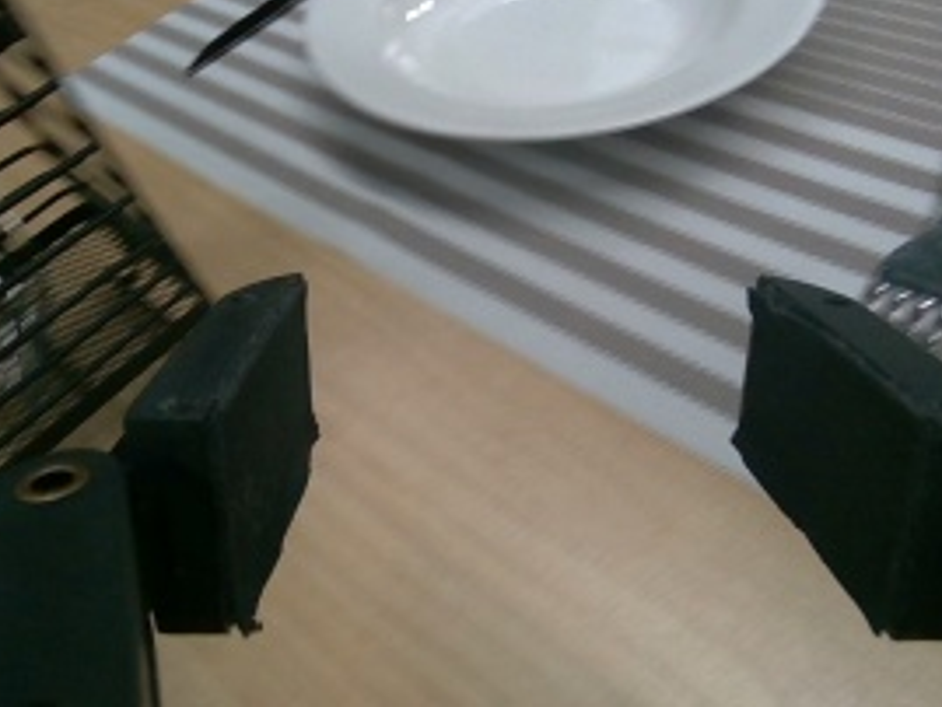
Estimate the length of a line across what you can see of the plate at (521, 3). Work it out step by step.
Actual size ≈ 20.7 cm
Opposite edges: (306, 3), (824, 3)
Size in the image = 824 − 306 = 518 px
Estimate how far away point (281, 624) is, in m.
0.193
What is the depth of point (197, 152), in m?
0.332
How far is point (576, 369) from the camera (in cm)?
22.7
